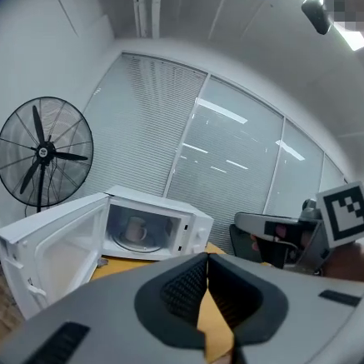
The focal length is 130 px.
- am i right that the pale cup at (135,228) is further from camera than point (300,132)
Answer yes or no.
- No.
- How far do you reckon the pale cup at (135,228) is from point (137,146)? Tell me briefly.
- About 822 mm.
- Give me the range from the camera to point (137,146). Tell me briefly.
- About 1128 mm.
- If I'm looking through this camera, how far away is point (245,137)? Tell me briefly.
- Close to 1223 mm.
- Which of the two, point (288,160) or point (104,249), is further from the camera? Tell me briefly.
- Point (288,160).
